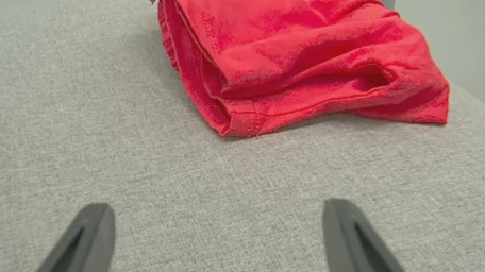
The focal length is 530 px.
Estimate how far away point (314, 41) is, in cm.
27.9
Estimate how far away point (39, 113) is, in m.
0.286
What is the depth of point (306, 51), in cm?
28.1
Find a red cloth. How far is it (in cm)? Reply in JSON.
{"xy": [290, 48], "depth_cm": 27.6}
